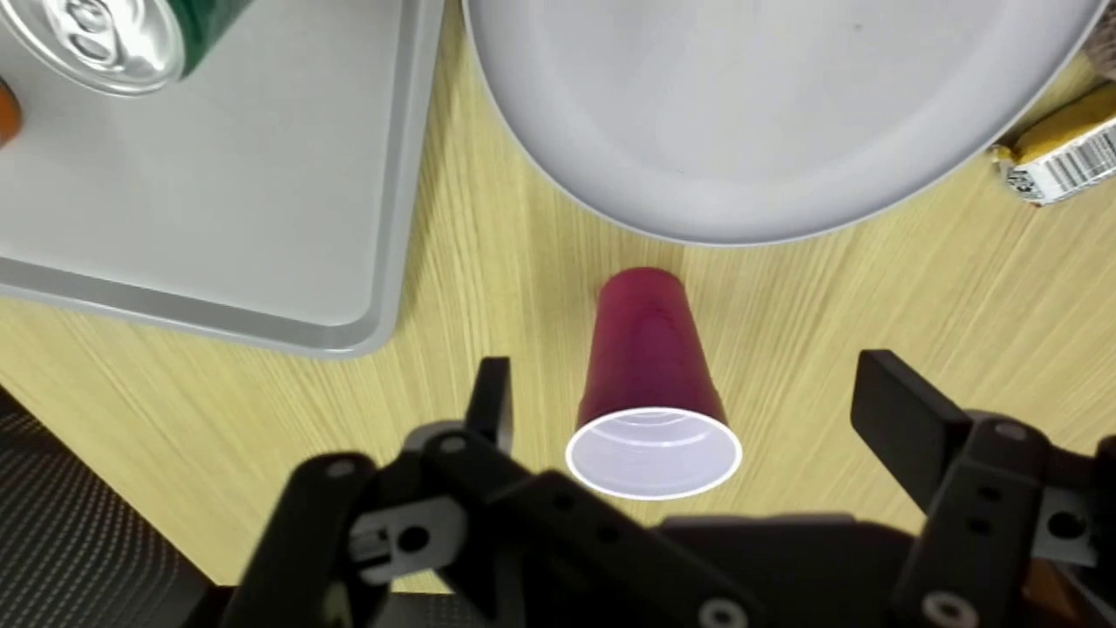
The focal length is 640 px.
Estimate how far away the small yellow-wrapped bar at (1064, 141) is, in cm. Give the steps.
Physical span ≈ 4.1 cm
Edges: (1050, 114), (1088, 188)
Apparent span = sqrt((1088 - 1050)^2 + (188 - 114)^2) = 83 px
Depth = focal length * physical span / apparent span = 640 * 4.1 / 83 = 31.6 cm
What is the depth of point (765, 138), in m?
0.327
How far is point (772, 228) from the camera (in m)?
0.362
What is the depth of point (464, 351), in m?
0.467
